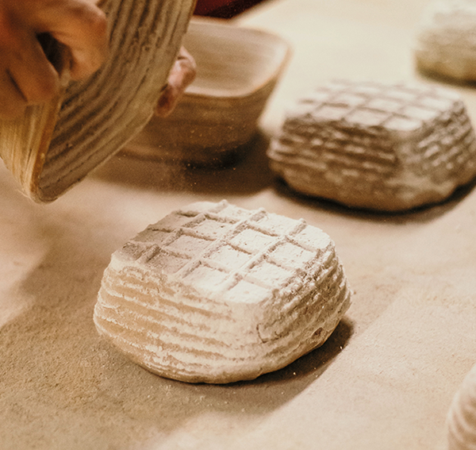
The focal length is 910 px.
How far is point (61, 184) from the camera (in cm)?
82.2
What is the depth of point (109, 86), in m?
0.851
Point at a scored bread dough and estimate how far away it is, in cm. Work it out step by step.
Position in the image: (222, 294)
Edge pixels: (96, 308), (346, 279)
Apparent span = √((346 - 96)² + (308 - 279)²) = 252 px
True span ≈ 22.0 cm
Depth = focal length · true span / apparent span = 910 · 22.0 / 252 = 79.4 cm
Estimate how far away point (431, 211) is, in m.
1.066
